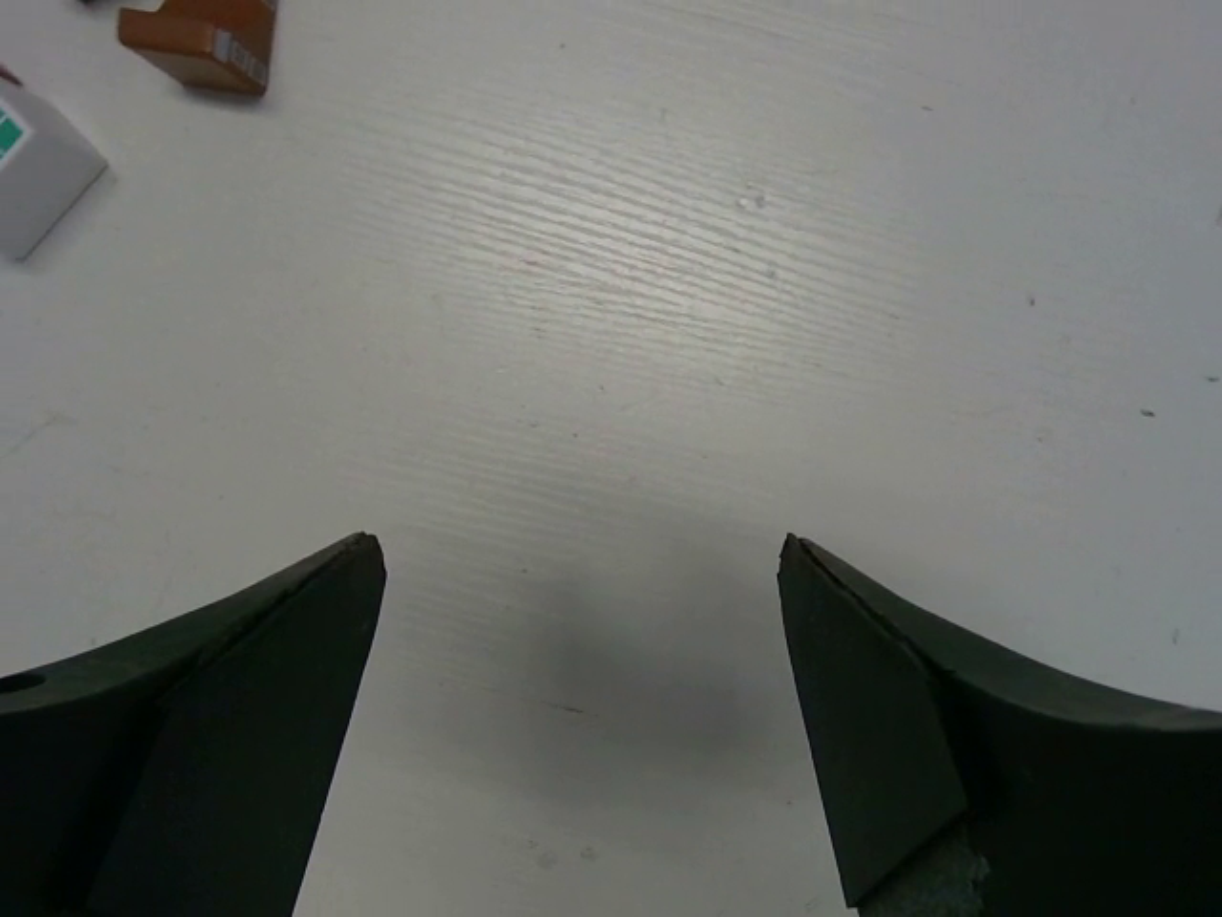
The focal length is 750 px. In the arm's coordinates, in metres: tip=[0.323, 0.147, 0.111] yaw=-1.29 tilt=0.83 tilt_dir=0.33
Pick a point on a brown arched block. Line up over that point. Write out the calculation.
Brown arched block: pixel (210, 42)
Where the gripper would land: (610, 503)
Gap right in the picture ≈ -0.114 m
Gap up in the picture ≈ 0.135 m
Picture right, in the arm's axes = (cos(yaw), sin(yaw)) = (cos(-1.29), sin(-1.29)) = (0.277, -0.961)
Picture up, in the arm's axes = (-sin(yaw), cos(yaw)) = (0.961, 0.277)
Move = gap right * picture right + gap up * picture up = -0.114 * (0.277, -0.961) + 0.135 * (0.961, 0.277) = (0.098, 0.147) m
Target = tip + move = (0.323, 0.147) + (0.098, 0.147) = (0.421, 0.294) m
Length of the move = sqrt(0.098^2 + 0.147^2) = 0.177 m
Lined up already (within 0.02 m)? 0.177 >= 0.02, so no
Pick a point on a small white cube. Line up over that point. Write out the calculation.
Small white cube: pixel (48, 163)
Where the gripper would land: (610, 503)
Gap right in the picture ≈ -0.174 m
Gap up in the picture ≈ 0.105 m
Picture right, in the arm's axes = (cos(yaw), sin(yaw)) = (cos(-1.29), sin(-1.29)) = (0.277, -0.961)
Picture up, in the arm's axes = (-sin(yaw), cos(yaw)) = (0.961, 0.277)
Move = gap right * picture right + gap up * picture up = -0.174 * (0.277, -0.961) + 0.105 * (0.961, 0.277) = (0.053, 0.196) m
Target = tip + move = (0.323, 0.147) + (0.053, 0.196) = (0.376, 0.343) m
Length of the move = sqrt(0.053^2 + 0.196^2) = 0.203 m
Lined up already (within 0.02 m)? 0.203 >= 0.02, so no
